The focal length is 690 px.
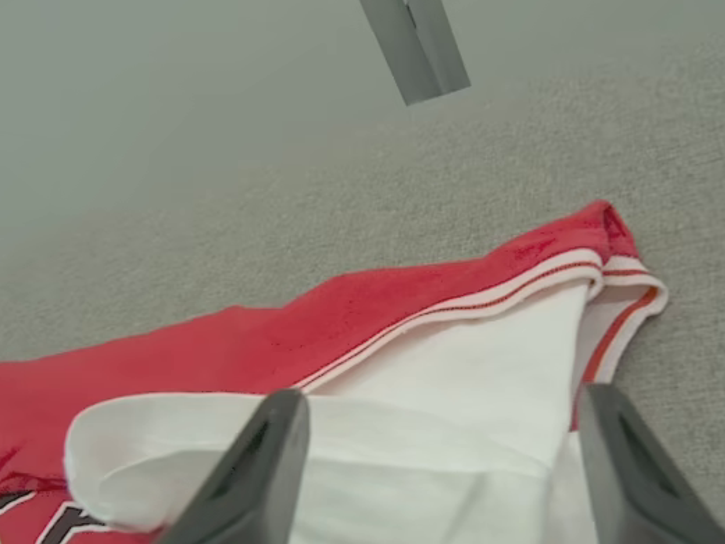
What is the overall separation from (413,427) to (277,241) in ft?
0.62

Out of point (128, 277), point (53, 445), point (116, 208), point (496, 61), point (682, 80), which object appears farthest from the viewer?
point (496, 61)

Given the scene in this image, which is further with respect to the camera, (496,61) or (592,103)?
(496,61)

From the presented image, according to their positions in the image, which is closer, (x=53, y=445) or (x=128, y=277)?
(x=53, y=445)

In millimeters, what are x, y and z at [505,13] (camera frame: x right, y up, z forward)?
(133, 236, 650)

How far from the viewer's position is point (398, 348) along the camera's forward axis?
7.56 inches

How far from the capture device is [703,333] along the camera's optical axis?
0.575 ft

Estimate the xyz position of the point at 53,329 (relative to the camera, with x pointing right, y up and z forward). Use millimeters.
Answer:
(-155, -30, 356)

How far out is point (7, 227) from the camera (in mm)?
997

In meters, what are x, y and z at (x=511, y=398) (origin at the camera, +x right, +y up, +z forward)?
(0.035, -0.030, 0.158)

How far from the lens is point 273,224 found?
340 mm

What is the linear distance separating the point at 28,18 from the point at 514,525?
0.83 metres

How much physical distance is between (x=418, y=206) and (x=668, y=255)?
0.11 metres

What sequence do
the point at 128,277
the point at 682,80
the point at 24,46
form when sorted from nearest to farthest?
1. the point at 682,80
2. the point at 128,277
3. the point at 24,46

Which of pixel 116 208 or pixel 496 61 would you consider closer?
pixel 116 208

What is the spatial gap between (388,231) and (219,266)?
0.09 meters

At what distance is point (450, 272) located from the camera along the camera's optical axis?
8.32 inches

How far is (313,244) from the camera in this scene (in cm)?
30.4

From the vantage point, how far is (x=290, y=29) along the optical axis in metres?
0.73

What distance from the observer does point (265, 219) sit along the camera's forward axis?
34.7cm

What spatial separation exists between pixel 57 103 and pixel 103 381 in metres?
0.69

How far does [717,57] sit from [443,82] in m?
0.44

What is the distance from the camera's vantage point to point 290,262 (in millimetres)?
300
